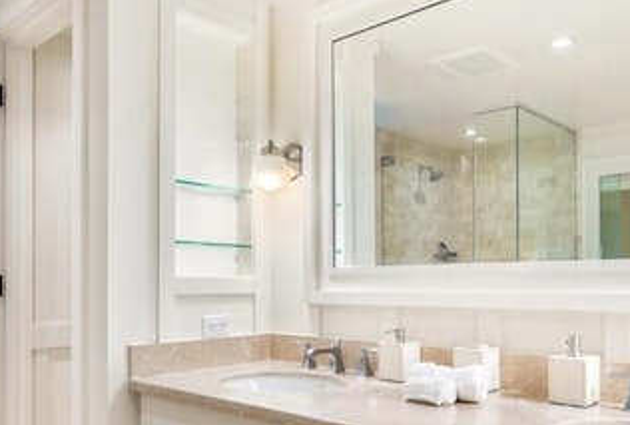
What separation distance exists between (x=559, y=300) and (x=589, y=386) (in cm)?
25

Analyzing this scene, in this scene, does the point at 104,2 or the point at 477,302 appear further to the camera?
the point at 104,2

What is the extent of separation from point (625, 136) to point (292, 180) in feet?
3.88

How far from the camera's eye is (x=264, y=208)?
231 centimetres

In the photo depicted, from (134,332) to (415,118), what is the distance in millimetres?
1162

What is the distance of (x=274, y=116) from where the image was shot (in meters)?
2.39

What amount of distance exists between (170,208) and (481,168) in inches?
40.0

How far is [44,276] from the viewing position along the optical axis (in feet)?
8.66

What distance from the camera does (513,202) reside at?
169 centimetres

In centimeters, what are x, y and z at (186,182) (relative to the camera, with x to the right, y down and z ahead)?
(-45, -9, 213)

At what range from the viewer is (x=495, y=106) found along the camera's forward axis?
1797mm

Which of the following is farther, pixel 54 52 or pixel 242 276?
pixel 54 52

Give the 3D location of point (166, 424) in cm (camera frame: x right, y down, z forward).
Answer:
(-44, 64, 172)

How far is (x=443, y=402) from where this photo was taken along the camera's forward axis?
1380 millimetres

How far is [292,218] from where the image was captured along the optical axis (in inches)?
88.7

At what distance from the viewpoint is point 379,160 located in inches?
83.0

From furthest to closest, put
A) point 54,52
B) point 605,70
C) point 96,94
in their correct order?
point 54,52 > point 96,94 > point 605,70

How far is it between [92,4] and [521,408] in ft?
5.79

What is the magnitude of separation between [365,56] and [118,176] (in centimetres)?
95

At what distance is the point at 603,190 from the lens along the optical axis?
1.50 meters

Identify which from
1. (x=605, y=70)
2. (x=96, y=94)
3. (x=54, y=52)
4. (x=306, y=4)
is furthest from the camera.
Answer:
(x=54, y=52)

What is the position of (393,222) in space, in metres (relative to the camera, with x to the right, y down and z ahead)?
(0.28, 0.04, 2.02)
